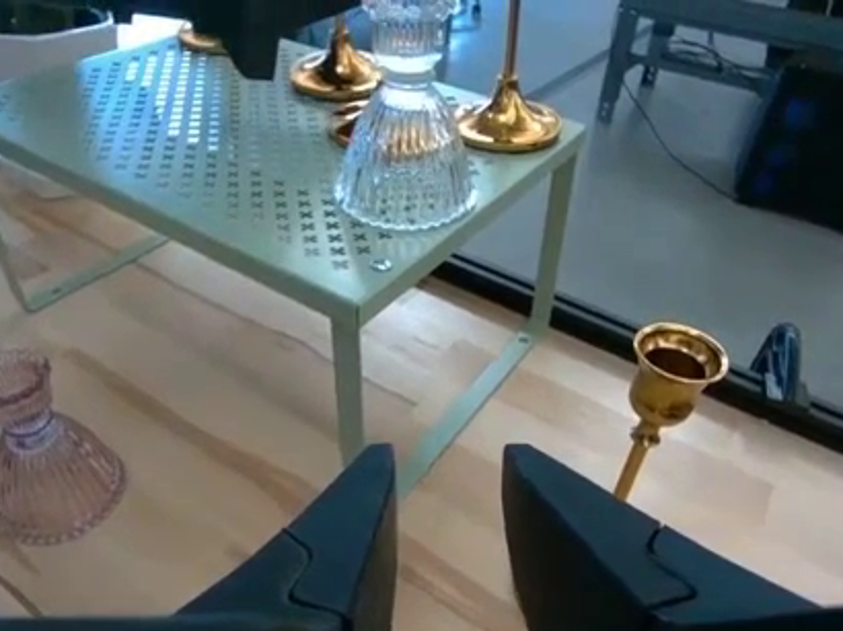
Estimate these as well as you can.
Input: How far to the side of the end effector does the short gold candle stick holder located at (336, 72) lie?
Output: Looks like 0.052 meters left.
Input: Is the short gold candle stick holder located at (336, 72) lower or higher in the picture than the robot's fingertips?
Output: The short gold candle stick holder located at (336, 72) is higher in the picture.
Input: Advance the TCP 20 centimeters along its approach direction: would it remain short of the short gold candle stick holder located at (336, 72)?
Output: yes
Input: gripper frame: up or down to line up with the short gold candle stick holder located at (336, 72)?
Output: Move up.
